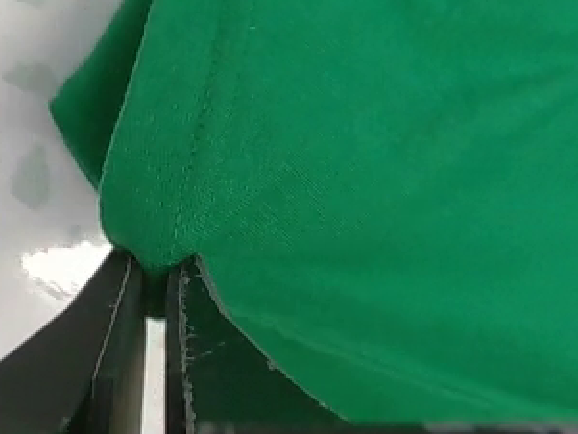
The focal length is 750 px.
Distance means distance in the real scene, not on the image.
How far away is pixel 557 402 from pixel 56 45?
0.200 metres

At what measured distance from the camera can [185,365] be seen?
0.290 feet

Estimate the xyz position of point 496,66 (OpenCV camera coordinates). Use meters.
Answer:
(0.060, -0.044, 0.224)

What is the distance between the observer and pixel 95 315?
0.103 meters

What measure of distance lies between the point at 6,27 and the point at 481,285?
15.9 centimetres

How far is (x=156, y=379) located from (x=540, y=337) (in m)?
0.198

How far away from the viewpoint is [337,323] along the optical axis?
224 mm

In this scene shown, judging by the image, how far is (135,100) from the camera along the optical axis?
0.179 m

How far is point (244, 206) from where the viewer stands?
201mm

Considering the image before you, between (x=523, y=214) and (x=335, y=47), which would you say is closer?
(x=335, y=47)

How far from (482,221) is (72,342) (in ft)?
0.548

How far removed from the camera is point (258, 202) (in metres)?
0.203

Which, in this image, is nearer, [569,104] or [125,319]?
[125,319]

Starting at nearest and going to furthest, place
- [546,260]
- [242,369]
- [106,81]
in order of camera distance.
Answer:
[242,369]
[106,81]
[546,260]

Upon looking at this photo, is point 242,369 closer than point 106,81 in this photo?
Yes

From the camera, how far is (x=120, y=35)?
185 mm

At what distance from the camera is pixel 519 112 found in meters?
0.232

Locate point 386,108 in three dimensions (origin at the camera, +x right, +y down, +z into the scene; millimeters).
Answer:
(27, -31, 213)

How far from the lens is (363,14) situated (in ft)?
0.672

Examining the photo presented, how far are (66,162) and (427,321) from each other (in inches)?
4.67

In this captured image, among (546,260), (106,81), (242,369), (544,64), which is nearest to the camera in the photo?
(242,369)

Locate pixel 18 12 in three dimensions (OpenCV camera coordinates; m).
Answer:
(-0.067, -0.050, 0.175)

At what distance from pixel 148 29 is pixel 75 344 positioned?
106 millimetres
